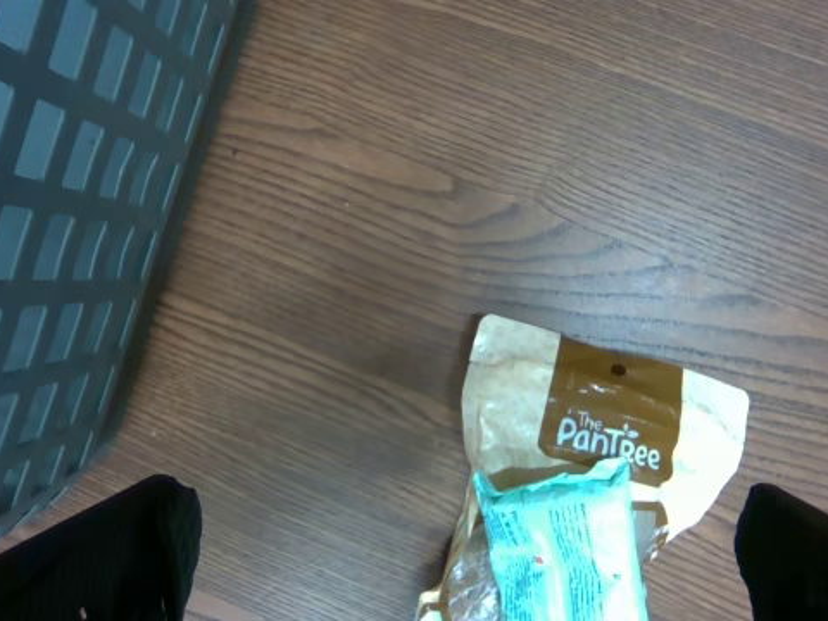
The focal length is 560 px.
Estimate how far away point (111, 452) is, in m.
0.332
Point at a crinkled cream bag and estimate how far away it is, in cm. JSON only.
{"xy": [571, 404], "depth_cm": 28.3}
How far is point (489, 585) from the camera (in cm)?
29.4
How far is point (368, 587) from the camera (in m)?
0.328
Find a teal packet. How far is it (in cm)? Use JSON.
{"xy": [559, 528], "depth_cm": 26.5}
